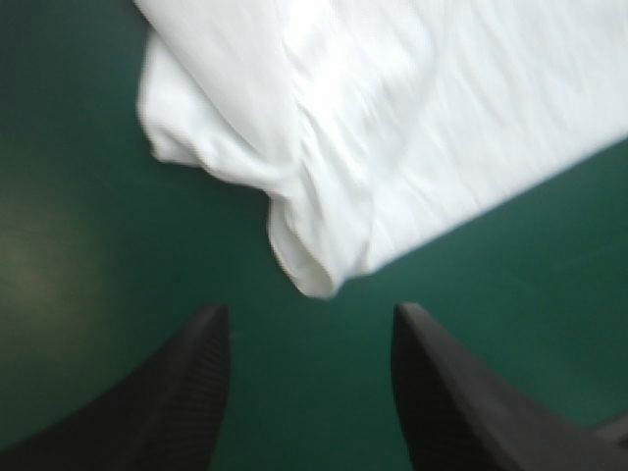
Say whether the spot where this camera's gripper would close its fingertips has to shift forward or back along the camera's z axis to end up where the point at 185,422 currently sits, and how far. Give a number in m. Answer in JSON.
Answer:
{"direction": "back", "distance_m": 0.036}

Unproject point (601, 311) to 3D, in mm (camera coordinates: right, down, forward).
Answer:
(154, 53, 260)

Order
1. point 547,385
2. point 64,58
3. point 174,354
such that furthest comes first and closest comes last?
point 547,385
point 64,58
point 174,354

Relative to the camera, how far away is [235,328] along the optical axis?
0.228 metres

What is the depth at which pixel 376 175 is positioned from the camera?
0.221 meters

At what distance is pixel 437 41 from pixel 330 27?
0.158 feet

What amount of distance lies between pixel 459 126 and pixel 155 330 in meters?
0.168

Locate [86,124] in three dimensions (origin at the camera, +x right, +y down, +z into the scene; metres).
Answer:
(-0.091, -0.036, 0.199)

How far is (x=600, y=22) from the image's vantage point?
0.225m

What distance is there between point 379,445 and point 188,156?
0.175 meters

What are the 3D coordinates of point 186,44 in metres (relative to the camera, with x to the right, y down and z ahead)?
(-0.047, -0.064, 0.188)

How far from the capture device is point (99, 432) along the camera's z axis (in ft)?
0.220

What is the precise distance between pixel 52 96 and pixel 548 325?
25.8 cm

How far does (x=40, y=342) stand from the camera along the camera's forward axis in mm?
214

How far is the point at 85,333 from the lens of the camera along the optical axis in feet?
0.710

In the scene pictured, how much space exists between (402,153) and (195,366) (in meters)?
0.157

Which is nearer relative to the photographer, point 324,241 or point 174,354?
point 174,354

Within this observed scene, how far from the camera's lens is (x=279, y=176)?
8.07 inches

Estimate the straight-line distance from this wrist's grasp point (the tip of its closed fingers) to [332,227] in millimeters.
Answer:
97

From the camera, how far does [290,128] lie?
19.6 centimetres

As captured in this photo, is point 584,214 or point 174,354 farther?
point 584,214

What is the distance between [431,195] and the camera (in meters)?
0.230

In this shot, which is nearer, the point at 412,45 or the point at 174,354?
the point at 174,354

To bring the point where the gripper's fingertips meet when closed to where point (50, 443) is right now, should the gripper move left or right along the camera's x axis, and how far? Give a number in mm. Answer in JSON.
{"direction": "left", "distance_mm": 36}

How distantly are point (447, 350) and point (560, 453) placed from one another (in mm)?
32

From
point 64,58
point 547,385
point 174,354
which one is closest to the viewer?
point 174,354

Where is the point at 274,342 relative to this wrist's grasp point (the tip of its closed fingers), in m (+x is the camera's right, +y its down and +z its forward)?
(-0.019, 0.032, 0.113)
